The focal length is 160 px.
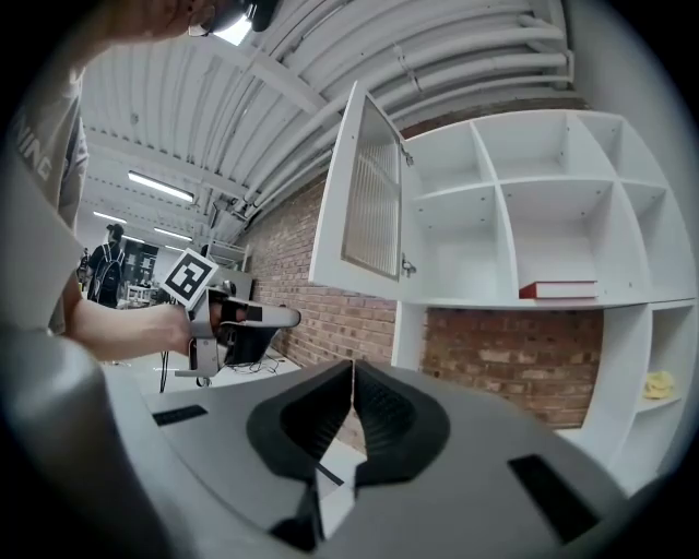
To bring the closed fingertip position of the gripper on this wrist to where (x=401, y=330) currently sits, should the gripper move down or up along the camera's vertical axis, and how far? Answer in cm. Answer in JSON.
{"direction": "down", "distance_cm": 9.1}

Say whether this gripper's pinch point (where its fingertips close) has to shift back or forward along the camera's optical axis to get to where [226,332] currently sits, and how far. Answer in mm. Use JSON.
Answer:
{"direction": "forward", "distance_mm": 76}

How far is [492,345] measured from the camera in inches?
19.16

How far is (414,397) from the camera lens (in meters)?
0.060

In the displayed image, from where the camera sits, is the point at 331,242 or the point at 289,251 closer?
the point at 331,242

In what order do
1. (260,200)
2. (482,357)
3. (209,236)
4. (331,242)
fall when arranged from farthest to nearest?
1. (209,236)
2. (260,200)
3. (482,357)
4. (331,242)

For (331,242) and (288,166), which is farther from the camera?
(288,166)

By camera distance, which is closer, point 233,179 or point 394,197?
point 394,197

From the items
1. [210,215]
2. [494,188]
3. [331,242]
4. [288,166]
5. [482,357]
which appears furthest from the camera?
[210,215]

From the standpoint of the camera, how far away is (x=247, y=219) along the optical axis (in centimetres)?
254.4

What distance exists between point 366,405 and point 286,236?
5.993 feet

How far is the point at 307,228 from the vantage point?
4.671ft

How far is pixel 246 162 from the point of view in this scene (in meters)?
1.709

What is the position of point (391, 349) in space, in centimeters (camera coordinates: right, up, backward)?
(18.0, -33.8, -74.2)

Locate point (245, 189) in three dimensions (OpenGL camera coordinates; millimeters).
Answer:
(-1759, 1453, -2208)

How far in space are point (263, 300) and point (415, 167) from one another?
186.0 cm

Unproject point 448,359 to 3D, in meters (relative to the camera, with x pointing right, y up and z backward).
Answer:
(0.381, -0.327, -0.576)

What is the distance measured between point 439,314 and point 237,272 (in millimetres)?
2171

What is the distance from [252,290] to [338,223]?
7.295 feet

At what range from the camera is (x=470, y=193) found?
0.388m

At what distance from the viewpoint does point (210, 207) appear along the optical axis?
2.708 meters

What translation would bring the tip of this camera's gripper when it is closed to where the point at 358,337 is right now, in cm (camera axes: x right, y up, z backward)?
(3.4, -26.8, -76.4)

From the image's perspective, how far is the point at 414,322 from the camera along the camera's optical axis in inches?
20.78

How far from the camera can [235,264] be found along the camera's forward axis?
2.482 metres

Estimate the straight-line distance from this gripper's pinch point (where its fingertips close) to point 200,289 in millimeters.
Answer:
186

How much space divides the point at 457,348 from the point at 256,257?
2.531 m

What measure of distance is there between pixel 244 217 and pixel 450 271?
10.230 ft
